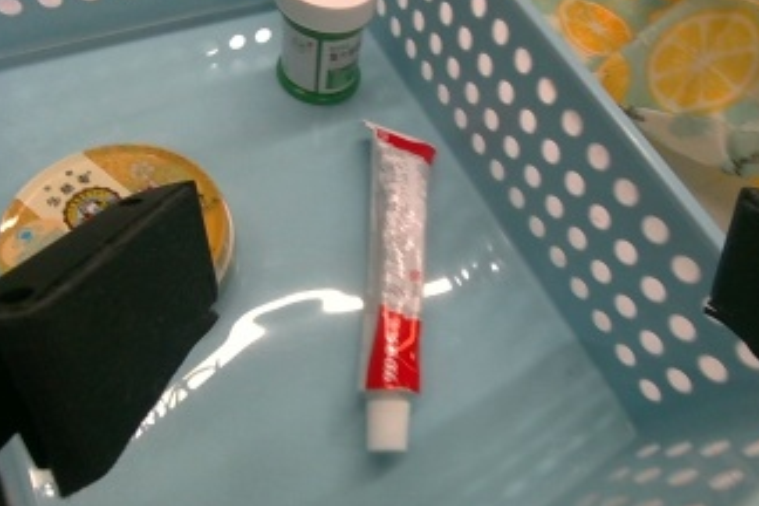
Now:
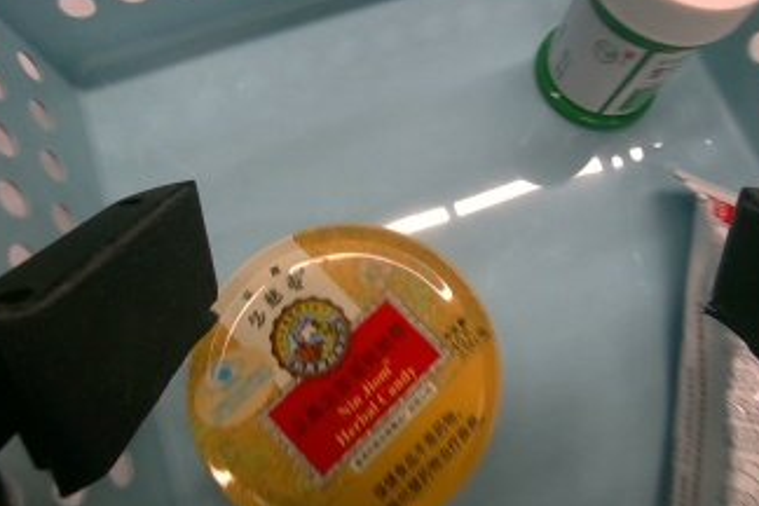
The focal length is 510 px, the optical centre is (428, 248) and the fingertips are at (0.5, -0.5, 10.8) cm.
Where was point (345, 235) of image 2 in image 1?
[121, 150]
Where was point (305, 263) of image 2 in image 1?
[91, 167]
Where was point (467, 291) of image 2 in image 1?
[205, 178]
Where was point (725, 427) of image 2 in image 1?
[382, 251]
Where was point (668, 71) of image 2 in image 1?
[343, 56]
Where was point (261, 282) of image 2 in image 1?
[57, 180]
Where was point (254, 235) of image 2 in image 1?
[54, 155]
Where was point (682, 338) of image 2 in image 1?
[370, 217]
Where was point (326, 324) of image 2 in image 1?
[105, 202]
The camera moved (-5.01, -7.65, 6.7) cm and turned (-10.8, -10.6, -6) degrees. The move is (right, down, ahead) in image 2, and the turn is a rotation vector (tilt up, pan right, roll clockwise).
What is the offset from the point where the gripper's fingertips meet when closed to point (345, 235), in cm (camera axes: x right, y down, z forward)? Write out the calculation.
In image 1: (121, 150)
Lens distortion: small
Corrected for the turn = (121, 150) rotated by (10.8, 10.6, 6) degrees = (240, 32)
Shift in y = 32 - 235 = -203 px
Pixels from centre = 32 - 248 = -216 px
Depth = (focal length * move down - pixels from centre * move ahead) / shift = (510 * (-7.65) - (-216) * 6.7) / (-203) = (-3901.5 - (-1447.2)) / (-203) = -2454.3 / (-203) = 12.1 cm
Right of the camera = (x - centre x) * depth / focal length = (345 - 428) * 12.1 / 510 = -2.0 cm
Down from the camera = (y - centre y) * depth / focal length = (235 - 248) * 12.1 / 510 = -0.3 cm
From the fingertips = (right, down, depth) - fingertips = (-2.0, -0.3, 12.1) - (0.5, -0.5, 10.8) = (-2.5, 0.2, 1.3) cm
Would closing now pinch that exact spot? maybe
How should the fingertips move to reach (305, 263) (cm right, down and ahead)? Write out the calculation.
In image 1: (91, 167)
Lens distortion: small
Corrected for the turn = (91, 167) rotated by (10.8, 10.6, 6) degrees = (214, 48)
Shift in y = 48 - 263 = -215 px
Pixels from centre = 48 - 248 = -200 px
Depth = (focal length * move down - pixels from centre * move ahead) / shift = (510 * (-7.65) - (-200) * 6.7) / (-215) = (-3901.5 - (-1340)) / (-215) = -2561.5 / (-215) = 11.9 cm
Right of the camera = (x - centre x) * depth / focal length = (305 - 428) * 11.9 / 510 = -2.9 cm
Down from the camera = (y - centre y) * depth / focal length = (263 - 248) * 11.9 / 510 = 0.3 cm
From the fingertips = (right, down, depth) - fingertips = (-2.9, 0.3, 11.9) - (0.5, -0.5, 10.8) = (-3.4, 0.8, 1.1) cm
Would closing now pinch that exact spot? maybe
